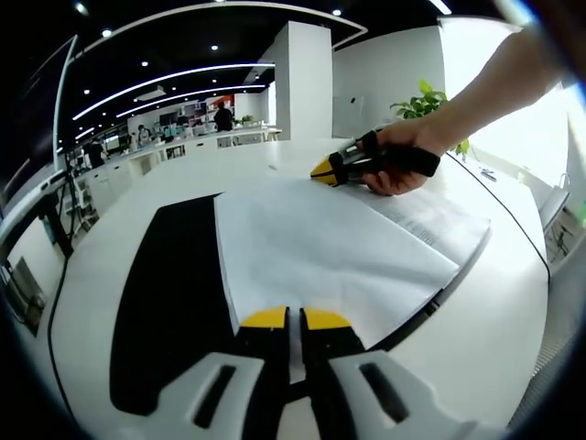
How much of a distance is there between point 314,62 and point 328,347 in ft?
10.61

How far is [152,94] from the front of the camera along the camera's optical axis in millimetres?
3734

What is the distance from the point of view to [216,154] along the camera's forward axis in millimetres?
728

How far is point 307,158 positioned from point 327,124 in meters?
2.65

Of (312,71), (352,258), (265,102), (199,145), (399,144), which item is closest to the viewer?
(352,258)

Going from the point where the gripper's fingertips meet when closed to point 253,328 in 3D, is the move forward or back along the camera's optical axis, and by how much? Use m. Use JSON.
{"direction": "back", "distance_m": 0.036}

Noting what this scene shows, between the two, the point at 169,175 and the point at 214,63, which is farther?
the point at 214,63

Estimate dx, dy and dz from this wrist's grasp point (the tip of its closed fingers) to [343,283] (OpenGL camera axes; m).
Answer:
(0.033, 0.010, -0.023)

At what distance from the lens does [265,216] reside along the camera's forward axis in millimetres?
236

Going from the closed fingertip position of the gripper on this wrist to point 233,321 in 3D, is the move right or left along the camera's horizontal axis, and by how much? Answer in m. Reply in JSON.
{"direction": "left", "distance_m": 0.045}

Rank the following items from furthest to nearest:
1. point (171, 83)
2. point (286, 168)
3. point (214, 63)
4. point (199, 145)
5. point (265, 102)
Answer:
point (265, 102) → point (171, 83) → point (214, 63) → point (199, 145) → point (286, 168)

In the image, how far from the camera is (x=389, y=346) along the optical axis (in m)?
0.09

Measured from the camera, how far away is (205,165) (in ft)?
1.82

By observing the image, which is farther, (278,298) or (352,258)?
(352,258)

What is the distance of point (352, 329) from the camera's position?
8.1 cm

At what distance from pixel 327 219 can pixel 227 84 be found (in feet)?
24.00

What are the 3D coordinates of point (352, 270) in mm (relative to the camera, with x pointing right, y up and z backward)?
(46, -41, -148)

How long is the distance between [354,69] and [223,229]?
396.7cm

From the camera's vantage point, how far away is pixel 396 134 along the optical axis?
0.742ft

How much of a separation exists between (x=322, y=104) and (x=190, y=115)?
3.40m

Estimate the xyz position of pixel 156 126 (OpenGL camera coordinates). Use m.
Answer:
(-4.070, 2.739, -4.026)

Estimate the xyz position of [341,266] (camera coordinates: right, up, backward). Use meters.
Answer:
(0.038, -0.038, -0.154)

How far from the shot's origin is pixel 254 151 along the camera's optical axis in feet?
2.32

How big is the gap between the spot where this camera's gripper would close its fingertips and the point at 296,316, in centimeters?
0.6

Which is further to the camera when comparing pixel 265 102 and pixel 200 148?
pixel 265 102

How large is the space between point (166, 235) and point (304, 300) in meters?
0.20

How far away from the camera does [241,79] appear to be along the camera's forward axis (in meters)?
5.18
